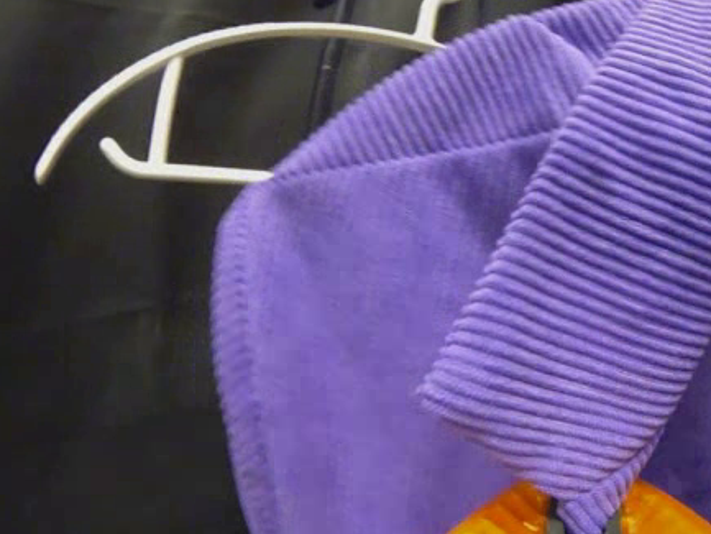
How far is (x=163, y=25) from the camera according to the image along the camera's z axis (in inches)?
20.91

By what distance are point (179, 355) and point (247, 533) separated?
31.1 cm

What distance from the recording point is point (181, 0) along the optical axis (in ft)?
1.761

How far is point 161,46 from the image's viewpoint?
1.765ft

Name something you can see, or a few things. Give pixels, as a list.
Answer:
- purple ribbed garment [590,235]

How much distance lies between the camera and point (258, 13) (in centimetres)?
61.2

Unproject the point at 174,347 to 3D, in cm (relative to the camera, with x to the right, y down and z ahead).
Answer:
(-22.8, 10.8, 60.9)

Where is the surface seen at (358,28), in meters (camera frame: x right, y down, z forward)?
(-0.008, -0.134, 0.247)

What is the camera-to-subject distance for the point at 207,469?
2.095 feet

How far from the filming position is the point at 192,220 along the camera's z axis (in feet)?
2.013

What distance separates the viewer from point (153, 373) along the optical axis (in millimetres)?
589

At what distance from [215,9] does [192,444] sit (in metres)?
0.588

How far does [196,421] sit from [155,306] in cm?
16.6

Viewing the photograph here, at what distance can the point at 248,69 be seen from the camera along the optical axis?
2.055 feet
